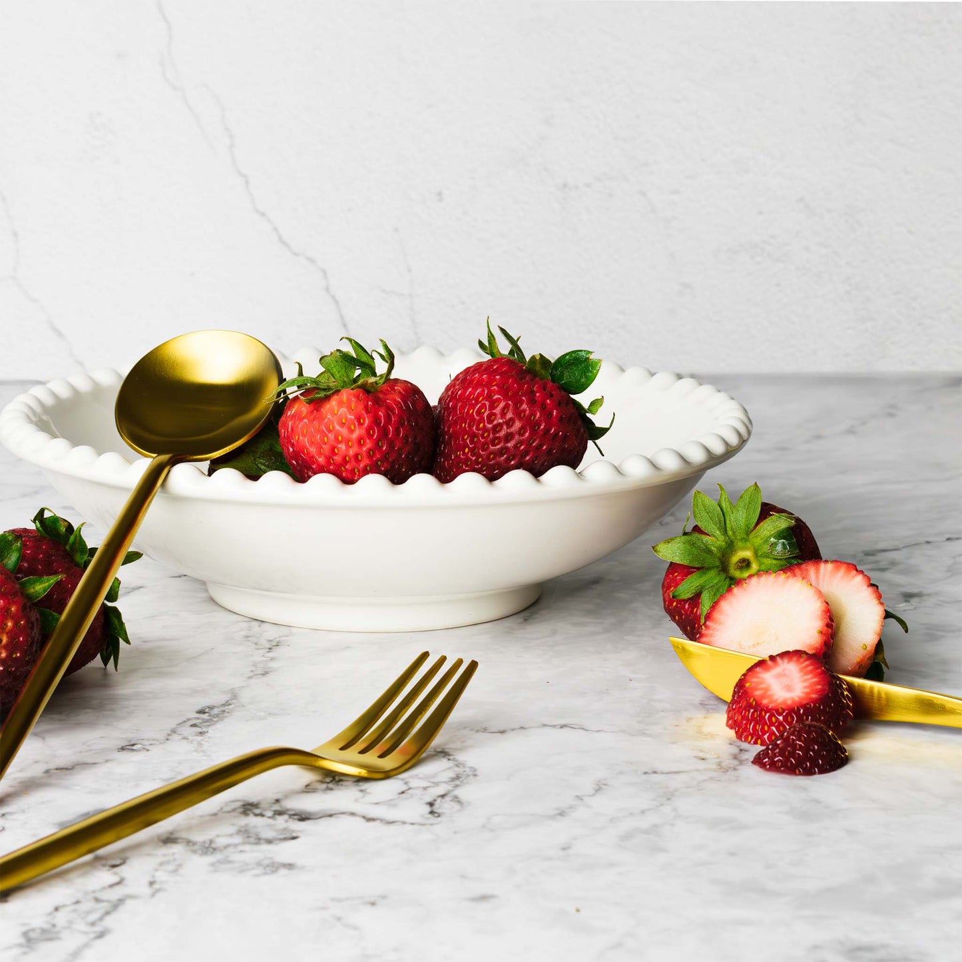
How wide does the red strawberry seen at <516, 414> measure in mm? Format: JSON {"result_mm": 42}
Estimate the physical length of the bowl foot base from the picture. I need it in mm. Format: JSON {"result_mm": 88}
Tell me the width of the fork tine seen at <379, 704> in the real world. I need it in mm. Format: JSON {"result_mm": 3}
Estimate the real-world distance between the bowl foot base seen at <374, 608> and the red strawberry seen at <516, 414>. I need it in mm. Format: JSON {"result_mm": 66}
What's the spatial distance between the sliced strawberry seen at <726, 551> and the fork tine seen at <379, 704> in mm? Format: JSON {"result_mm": 102}
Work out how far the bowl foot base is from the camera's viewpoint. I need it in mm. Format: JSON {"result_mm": 516}
